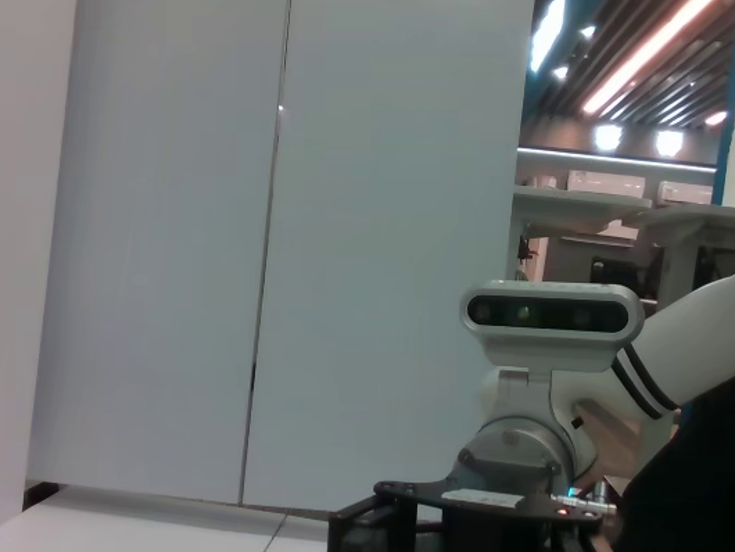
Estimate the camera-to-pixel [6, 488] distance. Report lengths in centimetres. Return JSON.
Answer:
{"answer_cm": 124}
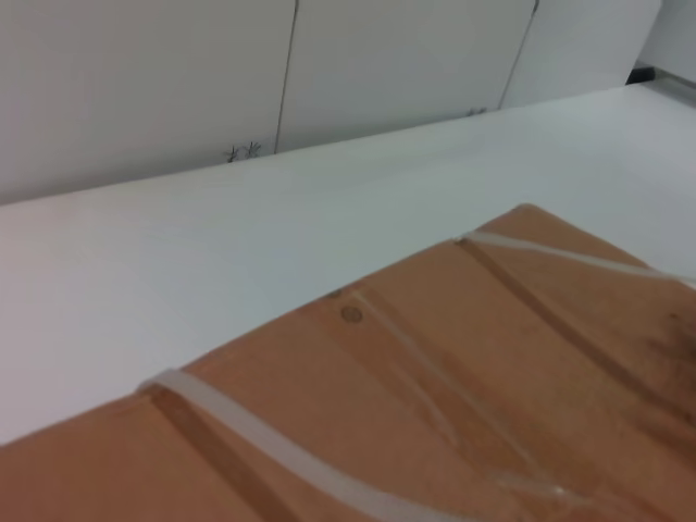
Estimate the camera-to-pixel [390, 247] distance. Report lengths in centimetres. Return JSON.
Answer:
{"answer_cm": 62}
